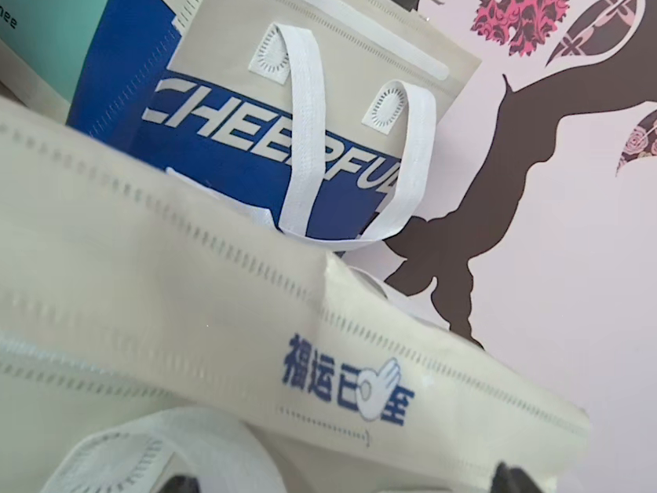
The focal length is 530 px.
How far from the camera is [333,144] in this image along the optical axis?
1.105 ft

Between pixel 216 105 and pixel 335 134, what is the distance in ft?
0.260

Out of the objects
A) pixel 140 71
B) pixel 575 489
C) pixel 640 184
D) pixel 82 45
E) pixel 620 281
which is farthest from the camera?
pixel 575 489

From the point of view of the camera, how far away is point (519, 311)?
524 millimetres

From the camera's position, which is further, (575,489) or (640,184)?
(575,489)

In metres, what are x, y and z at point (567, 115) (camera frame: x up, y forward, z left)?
(0.109, 0.454, -0.212)

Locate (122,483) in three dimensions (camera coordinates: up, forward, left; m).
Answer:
(-0.056, 0.142, 0.052)

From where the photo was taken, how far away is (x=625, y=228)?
1.488ft

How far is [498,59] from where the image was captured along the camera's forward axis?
18.56 inches

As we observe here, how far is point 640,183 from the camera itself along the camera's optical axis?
438 millimetres

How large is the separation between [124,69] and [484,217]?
0.352 metres

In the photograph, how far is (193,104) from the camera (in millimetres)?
284

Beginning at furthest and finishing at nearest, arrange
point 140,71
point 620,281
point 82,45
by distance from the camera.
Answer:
point 620,281 > point 82,45 > point 140,71

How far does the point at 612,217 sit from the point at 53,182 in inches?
18.55

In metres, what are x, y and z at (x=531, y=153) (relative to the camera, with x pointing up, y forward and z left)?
(0.082, 0.478, -0.189)

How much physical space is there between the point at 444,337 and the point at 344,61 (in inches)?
8.27

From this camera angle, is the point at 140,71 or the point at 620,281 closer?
the point at 140,71

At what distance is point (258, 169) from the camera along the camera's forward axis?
12.97 inches

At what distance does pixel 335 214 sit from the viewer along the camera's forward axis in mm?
376

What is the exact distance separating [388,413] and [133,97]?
23.4 centimetres

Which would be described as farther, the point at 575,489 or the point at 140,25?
the point at 575,489

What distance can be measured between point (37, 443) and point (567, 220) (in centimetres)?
45.7

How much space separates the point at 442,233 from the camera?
546 millimetres
